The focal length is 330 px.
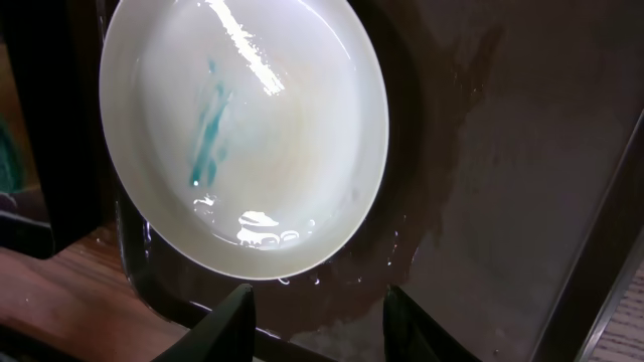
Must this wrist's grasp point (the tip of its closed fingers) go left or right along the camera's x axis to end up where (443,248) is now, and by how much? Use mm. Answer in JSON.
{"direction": "right", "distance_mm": 69}

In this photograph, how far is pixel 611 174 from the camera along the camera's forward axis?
146 mm

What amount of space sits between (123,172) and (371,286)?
0.18 m

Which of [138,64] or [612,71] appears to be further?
[138,64]

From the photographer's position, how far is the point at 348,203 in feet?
0.59

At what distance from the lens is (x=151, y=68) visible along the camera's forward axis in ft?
0.71

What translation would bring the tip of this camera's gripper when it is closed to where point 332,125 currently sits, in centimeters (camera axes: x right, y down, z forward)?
(0.8, -6.5, 8.7)

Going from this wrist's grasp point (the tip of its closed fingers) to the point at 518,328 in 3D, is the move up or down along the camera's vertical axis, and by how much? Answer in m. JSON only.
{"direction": "down", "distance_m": 0.047}

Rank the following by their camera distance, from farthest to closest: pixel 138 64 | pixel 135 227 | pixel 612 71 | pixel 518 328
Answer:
1. pixel 135 227
2. pixel 138 64
3. pixel 518 328
4. pixel 612 71

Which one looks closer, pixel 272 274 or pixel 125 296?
pixel 272 274

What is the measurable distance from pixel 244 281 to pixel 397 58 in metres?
0.18

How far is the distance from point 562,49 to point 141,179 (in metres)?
0.25

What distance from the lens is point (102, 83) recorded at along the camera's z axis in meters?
0.20

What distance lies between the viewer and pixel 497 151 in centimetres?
15.9

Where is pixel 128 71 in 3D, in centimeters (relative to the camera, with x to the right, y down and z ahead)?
(-12.6, -7.1, 21.3)

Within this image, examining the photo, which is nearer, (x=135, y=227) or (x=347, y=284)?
(x=347, y=284)

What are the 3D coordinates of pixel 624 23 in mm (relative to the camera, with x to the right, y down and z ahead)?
(124, -63, 131)

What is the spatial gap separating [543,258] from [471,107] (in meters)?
0.09

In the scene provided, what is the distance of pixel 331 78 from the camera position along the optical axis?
17.5 cm

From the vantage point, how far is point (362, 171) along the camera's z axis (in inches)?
6.86

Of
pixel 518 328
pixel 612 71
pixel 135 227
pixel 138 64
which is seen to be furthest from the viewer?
pixel 135 227

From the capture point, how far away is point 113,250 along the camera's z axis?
0.28 metres

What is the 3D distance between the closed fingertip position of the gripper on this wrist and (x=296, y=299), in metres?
0.14

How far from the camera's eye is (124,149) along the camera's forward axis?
0.728ft

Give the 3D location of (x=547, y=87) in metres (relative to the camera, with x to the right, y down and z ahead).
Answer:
(0.103, -0.041, 0.146)

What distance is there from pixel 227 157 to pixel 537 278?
0.625 feet

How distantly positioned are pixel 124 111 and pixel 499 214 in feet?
0.79
